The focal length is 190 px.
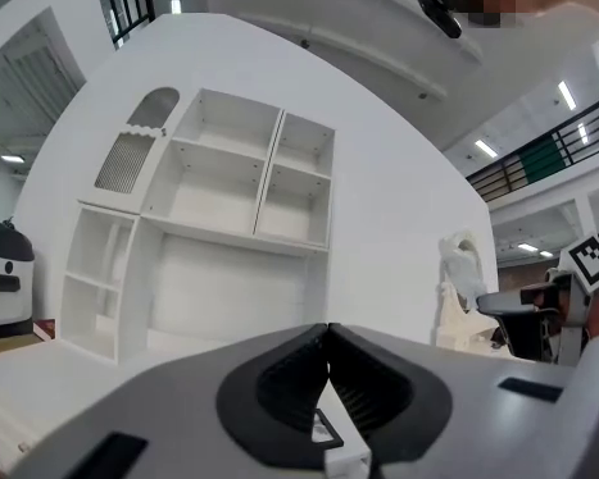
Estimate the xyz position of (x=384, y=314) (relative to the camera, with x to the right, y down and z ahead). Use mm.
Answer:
(462, 424, 976)

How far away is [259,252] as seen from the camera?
92.9 cm

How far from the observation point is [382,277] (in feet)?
3.352

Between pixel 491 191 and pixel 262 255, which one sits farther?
pixel 491 191

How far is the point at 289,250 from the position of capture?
32.12 inches

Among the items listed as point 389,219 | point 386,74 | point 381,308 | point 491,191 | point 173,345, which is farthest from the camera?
point 386,74

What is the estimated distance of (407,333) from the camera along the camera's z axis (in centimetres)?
98.6

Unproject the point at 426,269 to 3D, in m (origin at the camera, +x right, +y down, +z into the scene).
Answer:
(0.836, 0.210, 1.116)

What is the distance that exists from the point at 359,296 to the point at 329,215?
1.581 feet

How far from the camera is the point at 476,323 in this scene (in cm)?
107.6

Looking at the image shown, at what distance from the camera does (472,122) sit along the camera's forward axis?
348.4 centimetres

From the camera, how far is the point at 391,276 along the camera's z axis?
1037 mm

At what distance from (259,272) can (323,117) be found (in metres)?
1.073

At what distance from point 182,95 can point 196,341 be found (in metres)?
1.064

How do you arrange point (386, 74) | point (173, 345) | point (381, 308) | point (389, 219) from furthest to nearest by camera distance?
point (386, 74) > point (389, 219) > point (381, 308) > point (173, 345)

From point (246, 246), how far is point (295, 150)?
0.624m

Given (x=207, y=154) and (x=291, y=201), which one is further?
(x=291, y=201)

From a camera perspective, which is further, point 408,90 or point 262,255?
point 408,90

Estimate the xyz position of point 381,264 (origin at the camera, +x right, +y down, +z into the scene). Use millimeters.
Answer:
(464, 147, 1034)

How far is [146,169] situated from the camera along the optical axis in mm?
590

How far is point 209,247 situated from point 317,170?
2.239 ft

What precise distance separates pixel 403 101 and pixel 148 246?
5645mm

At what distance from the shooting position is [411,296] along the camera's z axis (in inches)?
41.12
